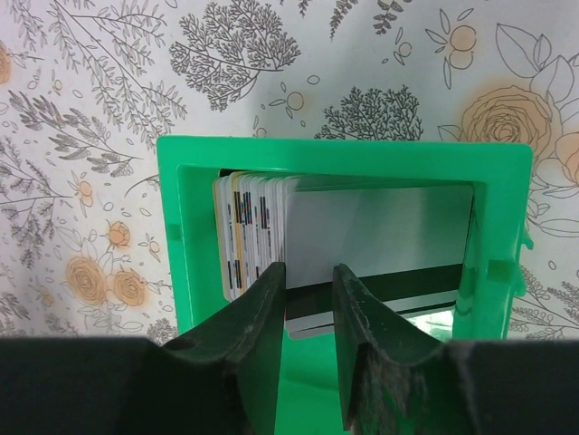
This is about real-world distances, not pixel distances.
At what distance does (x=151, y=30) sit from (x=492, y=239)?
20.6 cm

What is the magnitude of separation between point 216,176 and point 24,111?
203mm

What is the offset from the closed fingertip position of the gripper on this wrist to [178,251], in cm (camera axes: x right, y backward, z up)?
(-5.0, -0.2, 0.7)

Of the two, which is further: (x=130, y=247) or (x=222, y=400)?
(x=130, y=247)

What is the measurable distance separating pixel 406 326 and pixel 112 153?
22.9 centimetres

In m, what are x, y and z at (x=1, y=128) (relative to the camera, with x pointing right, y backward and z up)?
(-0.206, -0.290, 0.064)

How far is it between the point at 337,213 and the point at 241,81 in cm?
10.9

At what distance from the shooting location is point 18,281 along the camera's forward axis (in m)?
0.329

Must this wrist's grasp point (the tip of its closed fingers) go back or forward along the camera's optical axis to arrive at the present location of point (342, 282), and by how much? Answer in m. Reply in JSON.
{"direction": "back", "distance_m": 0.031}

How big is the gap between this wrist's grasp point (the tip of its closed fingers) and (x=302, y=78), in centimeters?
10.0

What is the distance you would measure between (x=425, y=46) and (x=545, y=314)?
136mm

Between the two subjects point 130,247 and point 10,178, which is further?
point 10,178

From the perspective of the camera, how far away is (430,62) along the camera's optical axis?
17.0cm

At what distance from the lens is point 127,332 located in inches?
11.56

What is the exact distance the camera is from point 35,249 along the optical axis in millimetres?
310

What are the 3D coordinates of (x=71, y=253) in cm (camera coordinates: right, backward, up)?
(-16.0, -29.5, -2.6)

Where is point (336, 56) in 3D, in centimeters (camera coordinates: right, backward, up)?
(2.3, -18.6, 7.6)

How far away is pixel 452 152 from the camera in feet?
0.353

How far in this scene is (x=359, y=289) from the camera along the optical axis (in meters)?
0.111

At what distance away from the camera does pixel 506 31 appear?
156 millimetres

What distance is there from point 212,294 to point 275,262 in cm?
3.6

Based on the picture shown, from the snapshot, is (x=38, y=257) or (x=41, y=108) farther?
(x=38, y=257)

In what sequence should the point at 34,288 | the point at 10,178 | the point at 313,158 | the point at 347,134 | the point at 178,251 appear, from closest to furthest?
1. the point at 313,158
2. the point at 178,251
3. the point at 347,134
4. the point at 10,178
5. the point at 34,288

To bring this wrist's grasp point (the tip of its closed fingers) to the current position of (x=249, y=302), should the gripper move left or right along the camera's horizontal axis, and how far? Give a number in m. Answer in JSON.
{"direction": "left", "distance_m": 0.018}

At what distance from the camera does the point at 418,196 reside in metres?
0.135

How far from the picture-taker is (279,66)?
0.650 feet

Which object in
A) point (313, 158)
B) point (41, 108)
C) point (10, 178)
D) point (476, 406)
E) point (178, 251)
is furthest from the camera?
point (10, 178)
